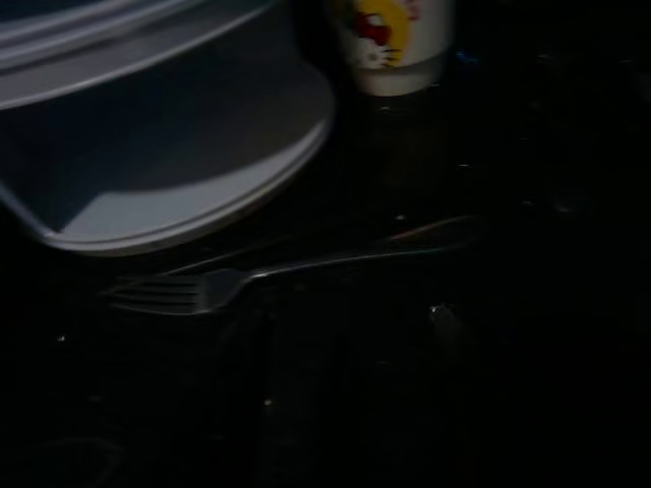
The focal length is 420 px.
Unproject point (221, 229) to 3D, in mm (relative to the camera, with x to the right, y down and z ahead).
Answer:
(-59, -8, 238)

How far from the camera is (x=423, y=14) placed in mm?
248

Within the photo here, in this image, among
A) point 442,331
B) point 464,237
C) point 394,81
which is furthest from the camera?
point 394,81

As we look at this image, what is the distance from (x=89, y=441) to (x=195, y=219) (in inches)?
4.52

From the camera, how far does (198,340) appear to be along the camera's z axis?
0.190m

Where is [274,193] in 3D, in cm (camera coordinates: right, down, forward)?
(-2.9, -3.0, 24.7)

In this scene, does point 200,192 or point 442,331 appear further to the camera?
point 200,192

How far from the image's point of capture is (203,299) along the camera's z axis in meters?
0.206

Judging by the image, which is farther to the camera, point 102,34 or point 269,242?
point 269,242

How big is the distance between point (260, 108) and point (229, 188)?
0.085 metres

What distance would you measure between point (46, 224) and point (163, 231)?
0.082 m

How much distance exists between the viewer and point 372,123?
28.5 cm

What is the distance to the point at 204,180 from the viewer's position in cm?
24.7

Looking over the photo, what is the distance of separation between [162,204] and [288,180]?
0.247 feet

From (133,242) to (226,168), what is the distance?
69 mm

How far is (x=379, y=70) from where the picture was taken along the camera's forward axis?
28.4cm

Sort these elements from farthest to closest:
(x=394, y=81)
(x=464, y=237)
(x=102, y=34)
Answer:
(x=394, y=81), (x=464, y=237), (x=102, y=34)

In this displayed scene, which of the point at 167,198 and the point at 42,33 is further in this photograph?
the point at 167,198

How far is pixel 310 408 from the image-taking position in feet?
0.513

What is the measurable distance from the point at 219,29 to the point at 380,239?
120 millimetres

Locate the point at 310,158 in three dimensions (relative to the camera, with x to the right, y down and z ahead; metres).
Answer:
(-0.008, -0.054, 0.260)

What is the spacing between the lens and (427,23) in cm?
25.4

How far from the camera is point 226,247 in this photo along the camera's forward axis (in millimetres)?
228
